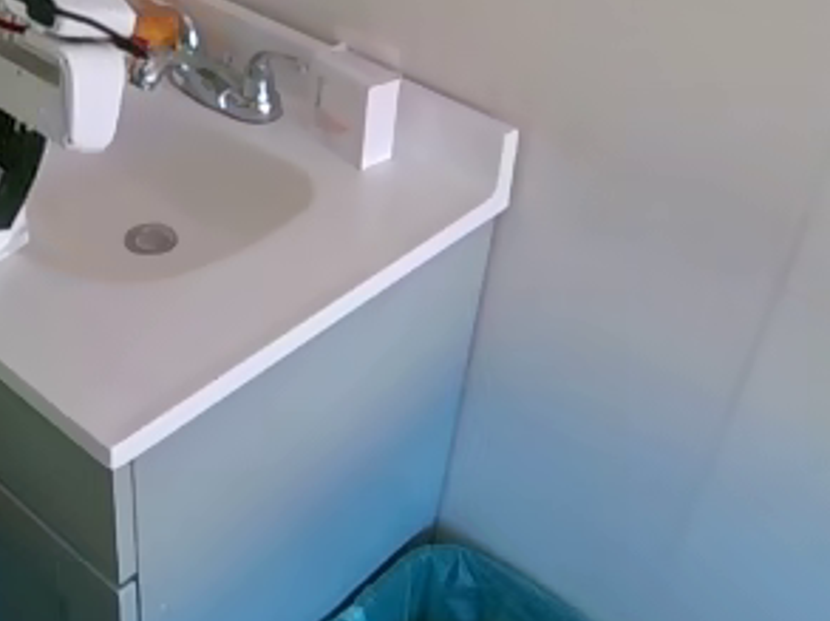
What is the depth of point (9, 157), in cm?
85.2
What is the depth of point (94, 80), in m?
0.778
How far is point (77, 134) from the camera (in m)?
0.783
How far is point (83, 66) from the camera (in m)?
0.770
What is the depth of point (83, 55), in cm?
77.0
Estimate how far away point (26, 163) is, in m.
0.854
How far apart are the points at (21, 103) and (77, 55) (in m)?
0.080
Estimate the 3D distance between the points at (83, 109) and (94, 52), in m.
0.040
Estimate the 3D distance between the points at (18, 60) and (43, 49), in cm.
3.4
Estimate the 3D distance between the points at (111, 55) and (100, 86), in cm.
2.4
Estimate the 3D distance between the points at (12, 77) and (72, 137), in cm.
8.2
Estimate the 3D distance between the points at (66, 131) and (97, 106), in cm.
2.8
